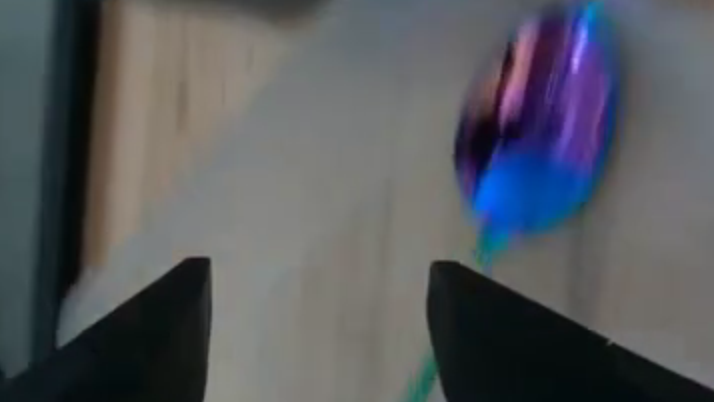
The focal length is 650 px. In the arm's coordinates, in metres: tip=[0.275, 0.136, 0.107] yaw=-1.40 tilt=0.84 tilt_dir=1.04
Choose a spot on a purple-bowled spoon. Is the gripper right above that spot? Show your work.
Purple-bowled spoon: pixel (539, 121)
Where the gripper would land: (551, 289)
Gap right in the image ≈ 0.007 m
Gap up in the image ≈ 0.046 m
Image right, in the arm's axes = (cos(yaw), sin(yaw)) = (cos(-1.40), sin(-1.40)) = (0.170, -0.985)
Image up, in the arm's axes = (-sin(yaw), cos(yaw)) = (0.985, 0.170)
Move = gap right × image right + gap up × image up = 0.007 × (0.170, -0.985) + 0.046 × (0.985, 0.170) = (0.046, 0.001) m
Target = tip + move = (0.275, 0.136) + (0.046, 0.001) = (0.321, 0.137) m
Distance to move = √(0.046² + 0.001²) = 0.046 m
Lined up (within 0.02 m)? 0.046 ≥ 0.02, so no
